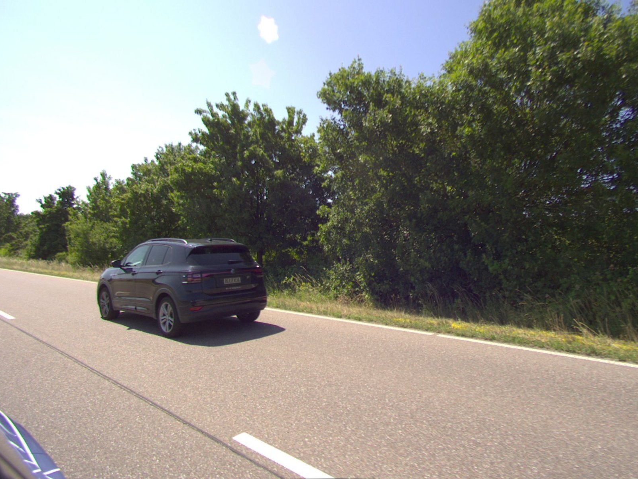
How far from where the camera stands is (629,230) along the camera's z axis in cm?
739

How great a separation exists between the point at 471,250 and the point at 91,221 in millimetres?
29028

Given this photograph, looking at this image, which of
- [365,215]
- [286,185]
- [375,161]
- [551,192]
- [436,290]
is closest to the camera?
[551,192]

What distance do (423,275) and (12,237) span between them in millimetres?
50855

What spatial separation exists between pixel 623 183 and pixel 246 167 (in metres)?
11.8

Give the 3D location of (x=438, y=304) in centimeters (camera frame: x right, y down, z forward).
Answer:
(282, 149, 927)

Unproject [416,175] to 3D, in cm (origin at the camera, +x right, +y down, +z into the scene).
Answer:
(238, -151, 958)

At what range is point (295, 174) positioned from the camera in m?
15.8

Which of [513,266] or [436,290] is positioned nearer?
[513,266]

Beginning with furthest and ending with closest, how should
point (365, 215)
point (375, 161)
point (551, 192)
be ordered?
point (365, 215) → point (375, 161) → point (551, 192)

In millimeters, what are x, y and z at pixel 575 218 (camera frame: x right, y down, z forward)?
(5414, -425, 8174)

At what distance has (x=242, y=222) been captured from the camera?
50.6ft

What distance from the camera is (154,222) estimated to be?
2440 cm

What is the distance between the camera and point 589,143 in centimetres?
831

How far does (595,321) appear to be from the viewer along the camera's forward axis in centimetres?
723

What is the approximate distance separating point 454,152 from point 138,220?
66.3 ft

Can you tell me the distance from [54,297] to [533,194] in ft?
44.4

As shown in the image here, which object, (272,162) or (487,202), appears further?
(272,162)

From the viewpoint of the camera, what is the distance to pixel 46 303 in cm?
1084

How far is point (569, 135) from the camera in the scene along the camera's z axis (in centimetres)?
837

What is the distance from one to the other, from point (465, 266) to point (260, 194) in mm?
10111

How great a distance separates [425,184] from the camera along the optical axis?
31.7 feet

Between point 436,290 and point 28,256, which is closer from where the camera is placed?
point 436,290
